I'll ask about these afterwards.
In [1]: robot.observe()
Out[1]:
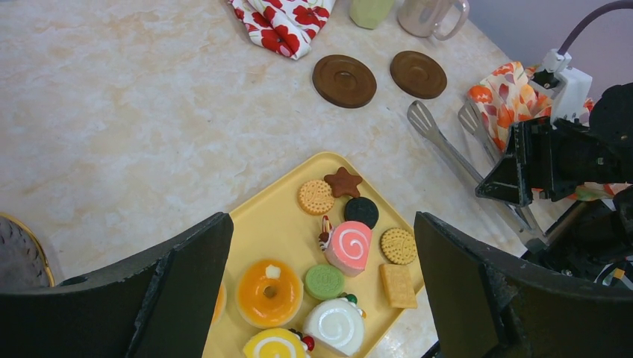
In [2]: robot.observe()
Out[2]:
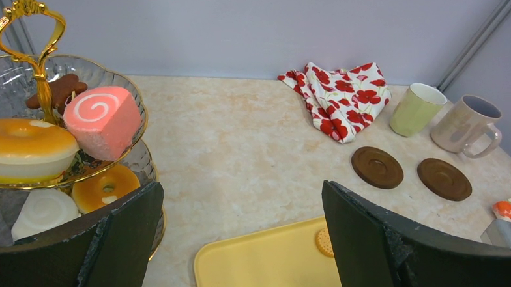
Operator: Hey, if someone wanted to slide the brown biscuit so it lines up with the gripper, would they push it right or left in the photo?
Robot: Right
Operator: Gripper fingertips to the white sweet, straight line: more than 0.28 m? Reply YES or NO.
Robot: NO
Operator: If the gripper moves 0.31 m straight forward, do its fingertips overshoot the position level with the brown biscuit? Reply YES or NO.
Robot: YES
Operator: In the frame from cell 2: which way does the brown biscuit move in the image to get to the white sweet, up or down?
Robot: Down
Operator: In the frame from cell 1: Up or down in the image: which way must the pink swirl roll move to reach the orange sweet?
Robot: Down
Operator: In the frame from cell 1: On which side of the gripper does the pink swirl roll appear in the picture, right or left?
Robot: Right
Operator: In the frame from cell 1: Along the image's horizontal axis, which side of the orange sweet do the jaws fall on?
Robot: Right
